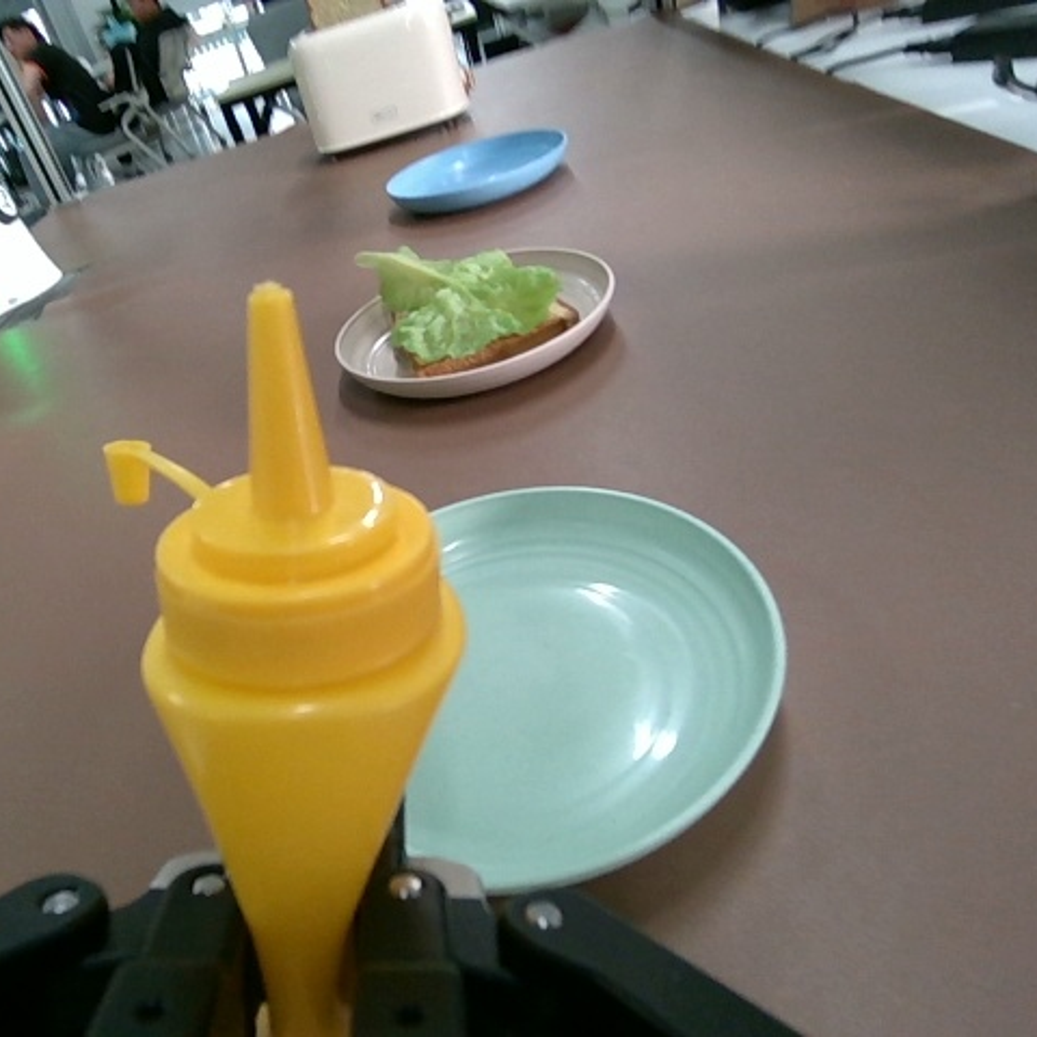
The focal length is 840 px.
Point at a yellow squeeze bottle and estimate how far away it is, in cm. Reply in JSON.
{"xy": [301, 649], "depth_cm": 10.0}
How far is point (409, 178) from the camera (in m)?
0.941
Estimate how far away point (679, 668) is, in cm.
30.8
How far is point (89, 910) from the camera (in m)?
0.109
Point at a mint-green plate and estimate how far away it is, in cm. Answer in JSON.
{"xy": [614, 696], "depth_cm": 30.9}
